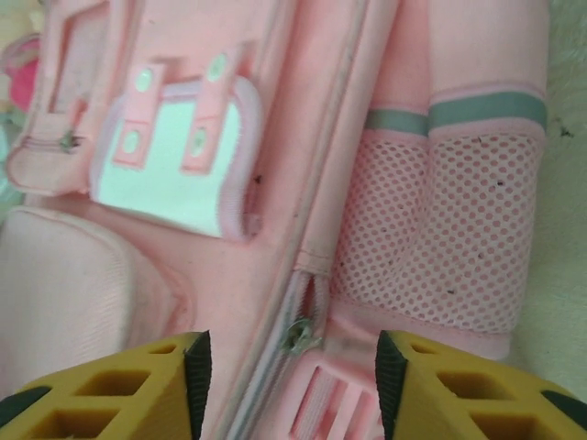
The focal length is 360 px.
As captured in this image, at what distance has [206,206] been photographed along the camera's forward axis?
0.491 ft

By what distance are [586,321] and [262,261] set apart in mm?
126

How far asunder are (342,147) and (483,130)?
48 mm

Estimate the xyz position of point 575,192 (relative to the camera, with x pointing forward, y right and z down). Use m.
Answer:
(0.143, 0.113, -0.010)

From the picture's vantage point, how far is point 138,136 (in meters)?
0.184

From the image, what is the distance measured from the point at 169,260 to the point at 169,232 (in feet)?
0.045

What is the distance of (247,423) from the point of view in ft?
0.427

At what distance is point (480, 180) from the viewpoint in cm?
12.0

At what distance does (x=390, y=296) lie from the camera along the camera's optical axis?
13.1 centimetres

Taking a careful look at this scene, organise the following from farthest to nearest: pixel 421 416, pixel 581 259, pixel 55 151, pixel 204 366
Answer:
pixel 55 151 > pixel 581 259 > pixel 204 366 > pixel 421 416

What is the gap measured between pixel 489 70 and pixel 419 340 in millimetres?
94

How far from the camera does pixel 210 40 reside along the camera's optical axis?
17.2 cm

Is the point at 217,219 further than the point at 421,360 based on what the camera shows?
Yes

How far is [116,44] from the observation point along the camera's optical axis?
0.749ft

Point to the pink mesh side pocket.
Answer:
[440, 229]

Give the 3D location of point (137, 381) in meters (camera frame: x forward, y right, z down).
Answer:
(0.072, -0.031, 0.033)

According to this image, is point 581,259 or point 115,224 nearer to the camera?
point 581,259

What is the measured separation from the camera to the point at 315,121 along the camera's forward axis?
13.9cm
